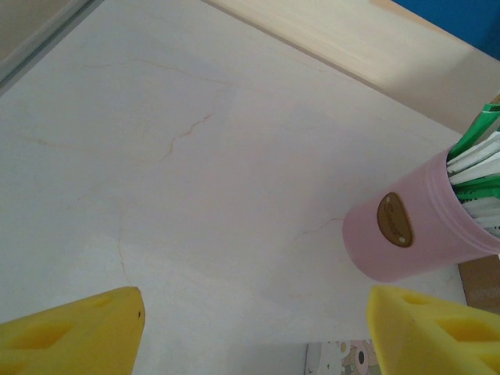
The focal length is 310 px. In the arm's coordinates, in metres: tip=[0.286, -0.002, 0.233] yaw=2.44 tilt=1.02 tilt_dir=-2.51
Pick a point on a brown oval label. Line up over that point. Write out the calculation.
Brown oval label: pixel (394, 226)
Where the gripper would land: (169, 342)
Offset right in the picture ≈ 0.199 m
Offset up in the picture ≈ 0.102 m
Picture right, in the arm's axes = (cos(yaw), sin(yaw)) = (cos(2.44), sin(2.44)) = (-0.764, 0.645)
Picture up, in the arm's axes = (-sin(yaw), cos(yaw)) = (-0.645, -0.764)
Move = offset right × picture right + offset up × picture up = 0.199 × (-0.764, 0.645) + 0.102 × (-0.645, -0.764) = (-0.218, 0.050) m
Goal = tip + move = (0.286, -0.002) + (-0.218, 0.050) = (0.068, 0.048) m
Length of the move = √((-0.218)² + 0.050²) = 0.224 m
Lined up before moving (within 0.02 m)? 0.224 ≥ 0.02, so no
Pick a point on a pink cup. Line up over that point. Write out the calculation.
Pink cup: pixel (414, 230)
Where the gripper would land: (169, 342)
Offset right in the picture ≈ 0.204 m
Offset up in the picture ≈ 0.092 m
Picture right, in the arm's axes = (cos(yaw), sin(yaw)) = (cos(2.44), sin(2.44)) = (-0.764, 0.645)
Picture up, in the arm's axes = (-sin(yaw), cos(yaw)) = (-0.645, -0.764)
Move = offset right × picture right + offset up × picture up = 0.204 × (-0.764, 0.645) + 0.092 × (-0.645, -0.764) = (-0.215, 0.061) m
Goal = tip + move = (0.286, -0.002) + (-0.215, 0.061) = (0.071, 0.059) m
Length of the move = √((-0.215)² + 0.061²) = 0.223 m
Lined up before moving (within 0.02 m)? 0.223 ≥ 0.02, so no
